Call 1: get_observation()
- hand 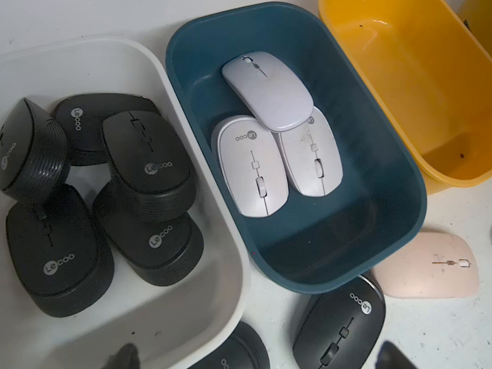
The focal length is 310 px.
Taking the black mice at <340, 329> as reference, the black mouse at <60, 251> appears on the left side in the photo.
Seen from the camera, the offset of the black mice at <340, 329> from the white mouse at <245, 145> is 0.077 m to the right, 0.141 m down and 0.036 m back.
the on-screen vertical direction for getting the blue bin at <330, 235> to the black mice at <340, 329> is down
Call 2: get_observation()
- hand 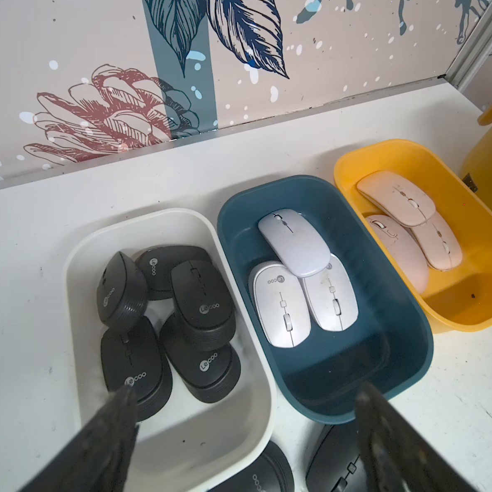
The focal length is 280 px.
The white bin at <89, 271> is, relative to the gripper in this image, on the left.
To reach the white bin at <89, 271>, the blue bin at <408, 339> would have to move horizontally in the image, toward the left.
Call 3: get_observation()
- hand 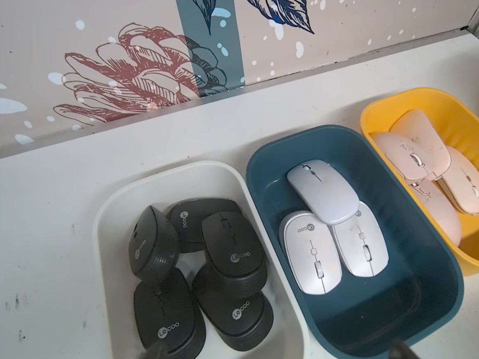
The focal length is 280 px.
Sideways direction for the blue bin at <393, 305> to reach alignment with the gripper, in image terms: left.
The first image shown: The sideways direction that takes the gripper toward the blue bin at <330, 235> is right.
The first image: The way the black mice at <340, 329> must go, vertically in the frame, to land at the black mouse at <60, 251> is up.
